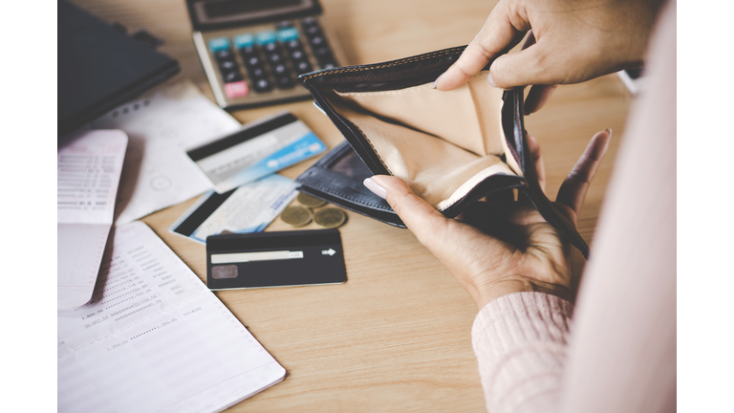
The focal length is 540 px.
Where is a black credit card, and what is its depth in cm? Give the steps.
Pixel: (274, 259)
Endpoints: (206, 262), (343, 256)
Size in pixels = √((343 − 206)² + (262 − 256)²) = 137 px
Actual size ≈ 8.4 cm
Distance from the camera = focal length × actual size ÷ size in pixels = 540 × 8.4 ÷ 137 = 33.1 cm
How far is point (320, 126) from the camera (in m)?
0.43
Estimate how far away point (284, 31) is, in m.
0.48
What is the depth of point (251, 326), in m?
0.30
